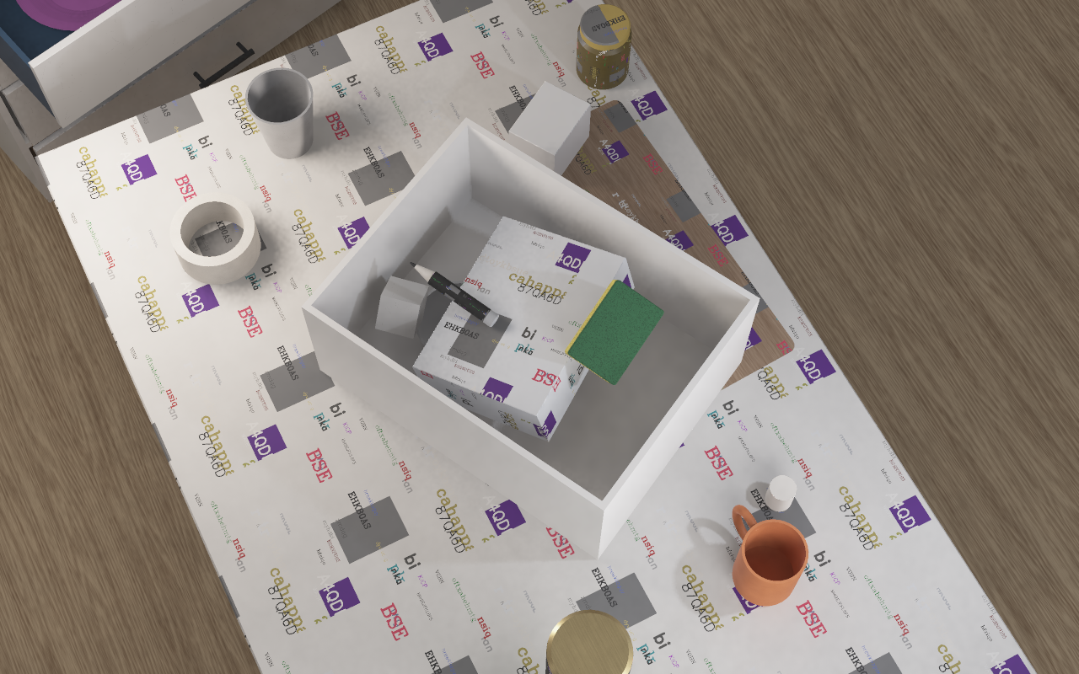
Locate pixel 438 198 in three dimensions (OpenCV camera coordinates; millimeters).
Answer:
(-119, -164, 1875)

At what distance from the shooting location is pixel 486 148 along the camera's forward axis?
1.84m

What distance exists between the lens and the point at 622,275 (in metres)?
1.79

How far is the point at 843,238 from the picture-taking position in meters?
2.73

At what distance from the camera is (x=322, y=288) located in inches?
68.20

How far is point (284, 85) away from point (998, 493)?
1320 mm

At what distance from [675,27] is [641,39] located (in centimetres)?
7.0

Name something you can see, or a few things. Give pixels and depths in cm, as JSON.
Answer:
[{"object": "mug", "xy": [767, 558], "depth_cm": 177.7}, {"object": "box", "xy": [552, 127], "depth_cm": 193.4}]

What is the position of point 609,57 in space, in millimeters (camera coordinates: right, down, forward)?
(88, -349, 1976)

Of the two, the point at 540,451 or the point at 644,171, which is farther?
the point at 644,171

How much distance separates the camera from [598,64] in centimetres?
199.0

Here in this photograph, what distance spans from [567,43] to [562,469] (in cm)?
59.5

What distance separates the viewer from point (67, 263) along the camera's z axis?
2700 millimetres

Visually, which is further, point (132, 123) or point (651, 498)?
point (132, 123)

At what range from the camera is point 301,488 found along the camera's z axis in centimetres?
181.4

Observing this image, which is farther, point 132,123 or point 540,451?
point 132,123

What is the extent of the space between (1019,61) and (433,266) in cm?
144.4

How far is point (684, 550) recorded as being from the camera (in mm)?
1785
